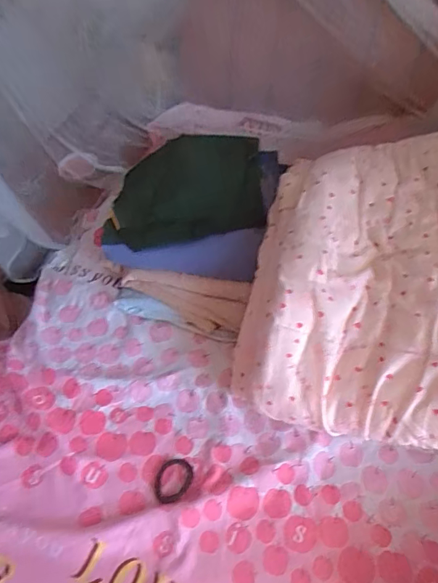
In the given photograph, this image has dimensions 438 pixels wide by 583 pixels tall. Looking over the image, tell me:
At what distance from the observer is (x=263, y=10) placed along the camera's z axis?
3.178 ft

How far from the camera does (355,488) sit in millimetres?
569

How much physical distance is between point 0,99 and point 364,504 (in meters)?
1.020

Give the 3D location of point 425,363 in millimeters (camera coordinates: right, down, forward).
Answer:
(232, 84, 476)

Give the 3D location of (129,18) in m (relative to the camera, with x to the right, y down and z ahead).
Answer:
(-0.207, -0.612, 1.129)

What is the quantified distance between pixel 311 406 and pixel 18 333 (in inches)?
21.90

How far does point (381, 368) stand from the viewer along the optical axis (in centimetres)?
50.1

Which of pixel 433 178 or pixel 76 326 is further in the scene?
pixel 76 326

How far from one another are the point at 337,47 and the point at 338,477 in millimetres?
932

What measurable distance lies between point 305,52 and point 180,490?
0.989 m

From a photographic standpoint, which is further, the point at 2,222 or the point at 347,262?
the point at 2,222

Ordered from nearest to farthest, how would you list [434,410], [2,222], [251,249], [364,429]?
[434,410], [364,429], [251,249], [2,222]

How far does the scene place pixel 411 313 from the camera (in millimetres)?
515

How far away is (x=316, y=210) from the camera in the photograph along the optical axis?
2.053ft

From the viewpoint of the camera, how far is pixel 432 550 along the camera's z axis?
51.3 centimetres

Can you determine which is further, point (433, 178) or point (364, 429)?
point (433, 178)

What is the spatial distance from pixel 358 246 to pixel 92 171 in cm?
70.8

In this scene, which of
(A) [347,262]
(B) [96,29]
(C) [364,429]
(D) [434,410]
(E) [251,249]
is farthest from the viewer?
(B) [96,29]

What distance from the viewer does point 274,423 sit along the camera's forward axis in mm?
628

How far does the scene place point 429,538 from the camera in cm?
52.3

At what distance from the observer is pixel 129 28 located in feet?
3.797

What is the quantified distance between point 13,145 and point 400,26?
0.869 metres

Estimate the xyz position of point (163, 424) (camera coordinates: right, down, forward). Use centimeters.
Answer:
(-8.8, 21.6, 65.9)
